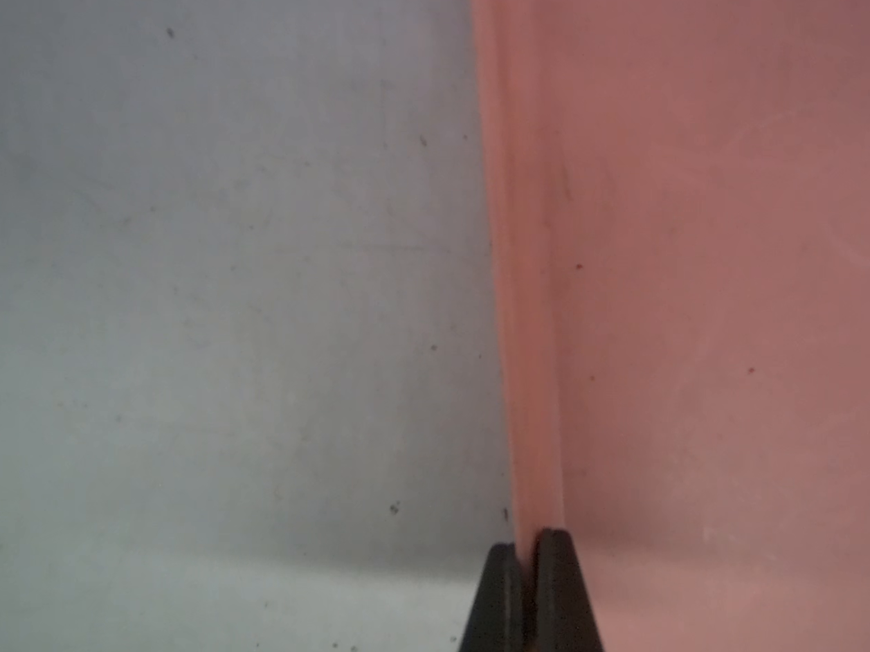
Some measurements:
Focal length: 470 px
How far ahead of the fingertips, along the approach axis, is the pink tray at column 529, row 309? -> Still 1.6cm.
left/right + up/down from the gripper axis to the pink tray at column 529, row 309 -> Move 0.7cm right and 4.5cm up.
